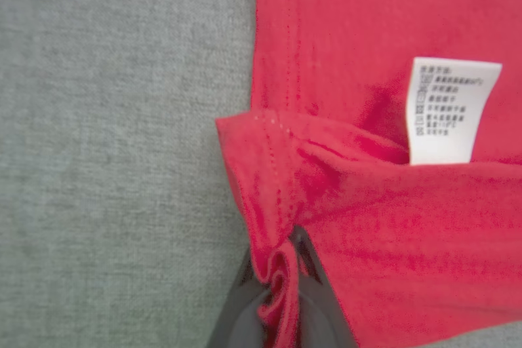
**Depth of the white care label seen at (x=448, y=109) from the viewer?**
around 10.3 centimeters

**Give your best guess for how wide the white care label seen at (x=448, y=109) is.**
around 2.5 centimeters

